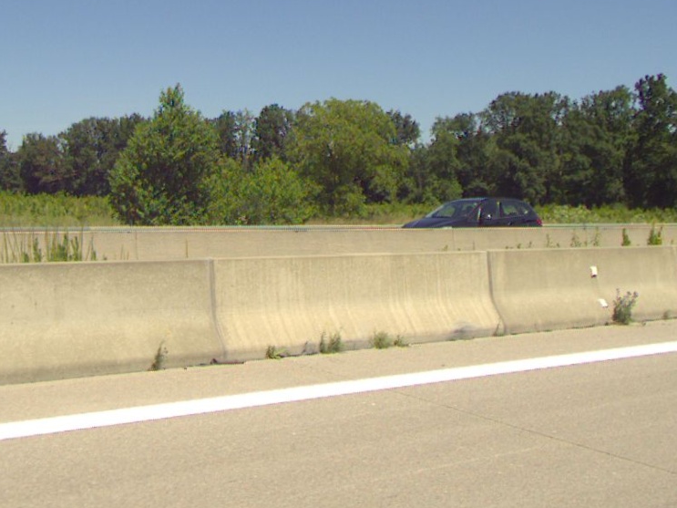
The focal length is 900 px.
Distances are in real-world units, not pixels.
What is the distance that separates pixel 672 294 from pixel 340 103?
68112mm

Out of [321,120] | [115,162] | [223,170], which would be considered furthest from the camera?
[321,120]

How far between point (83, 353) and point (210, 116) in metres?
29.2

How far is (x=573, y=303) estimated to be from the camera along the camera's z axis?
35.4ft

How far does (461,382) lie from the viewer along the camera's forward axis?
7.14 metres

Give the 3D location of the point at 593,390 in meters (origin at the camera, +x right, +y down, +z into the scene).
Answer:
(1.78, 0.93, 7.13)

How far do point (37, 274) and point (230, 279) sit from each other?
5.92 ft

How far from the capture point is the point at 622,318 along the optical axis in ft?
35.9

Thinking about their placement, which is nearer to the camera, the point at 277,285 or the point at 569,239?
the point at 277,285

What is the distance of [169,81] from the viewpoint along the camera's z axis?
33661 millimetres

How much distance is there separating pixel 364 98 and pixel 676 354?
73.7 metres

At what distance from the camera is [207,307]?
25.2ft

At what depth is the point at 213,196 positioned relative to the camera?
36.3m

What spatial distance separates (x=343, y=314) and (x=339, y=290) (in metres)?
0.23

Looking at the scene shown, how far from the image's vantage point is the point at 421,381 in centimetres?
703

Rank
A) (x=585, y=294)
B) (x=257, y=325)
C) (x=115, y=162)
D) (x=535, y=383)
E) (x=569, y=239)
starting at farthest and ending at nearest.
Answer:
(x=115, y=162), (x=569, y=239), (x=585, y=294), (x=257, y=325), (x=535, y=383)

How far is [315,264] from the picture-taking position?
8.49 metres

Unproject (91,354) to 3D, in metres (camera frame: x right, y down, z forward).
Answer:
(-1.89, 0.75, 6.75)

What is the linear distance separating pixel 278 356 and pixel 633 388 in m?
2.65

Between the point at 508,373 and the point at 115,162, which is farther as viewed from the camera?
the point at 115,162

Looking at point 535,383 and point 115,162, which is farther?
point 115,162

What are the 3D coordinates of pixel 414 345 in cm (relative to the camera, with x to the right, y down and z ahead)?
(65, 78, 858)

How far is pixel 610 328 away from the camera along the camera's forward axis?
10.2 m
